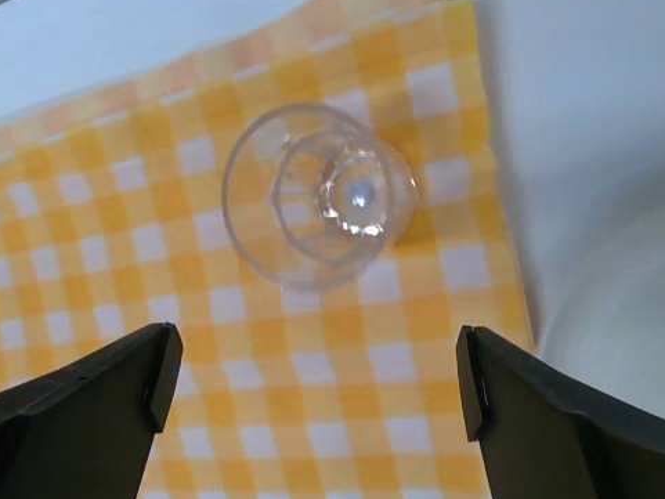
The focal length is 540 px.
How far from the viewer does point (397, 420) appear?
326 millimetres

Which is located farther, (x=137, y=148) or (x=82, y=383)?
(x=137, y=148)

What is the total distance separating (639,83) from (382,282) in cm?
16.8

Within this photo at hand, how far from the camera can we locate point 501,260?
292 millimetres

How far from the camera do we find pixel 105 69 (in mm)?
377

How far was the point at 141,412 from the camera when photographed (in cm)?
13.0

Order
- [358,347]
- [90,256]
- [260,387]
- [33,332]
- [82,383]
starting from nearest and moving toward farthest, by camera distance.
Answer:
[82,383], [358,347], [260,387], [90,256], [33,332]

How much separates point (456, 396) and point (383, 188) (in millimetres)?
127

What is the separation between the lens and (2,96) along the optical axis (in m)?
0.41

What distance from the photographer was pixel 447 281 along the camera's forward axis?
0.30 meters

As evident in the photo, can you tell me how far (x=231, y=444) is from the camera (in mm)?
371

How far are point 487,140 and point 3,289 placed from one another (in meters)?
0.39

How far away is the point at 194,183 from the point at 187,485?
22.0 cm

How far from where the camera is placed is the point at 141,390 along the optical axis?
130 millimetres

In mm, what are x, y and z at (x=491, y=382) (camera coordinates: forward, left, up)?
(125, -37, -31)

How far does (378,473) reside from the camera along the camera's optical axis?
1.101 ft

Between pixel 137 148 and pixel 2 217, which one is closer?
pixel 137 148

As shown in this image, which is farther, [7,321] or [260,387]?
[7,321]

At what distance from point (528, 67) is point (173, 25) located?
0.22 metres

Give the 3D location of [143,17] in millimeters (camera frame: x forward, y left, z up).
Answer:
(364, 126, 154)

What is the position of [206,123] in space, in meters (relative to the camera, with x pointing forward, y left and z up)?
(0.348, 0.080, 0.080)

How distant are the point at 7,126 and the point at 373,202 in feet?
0.96

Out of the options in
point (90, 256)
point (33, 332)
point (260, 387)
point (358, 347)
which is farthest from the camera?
point (33, 332)
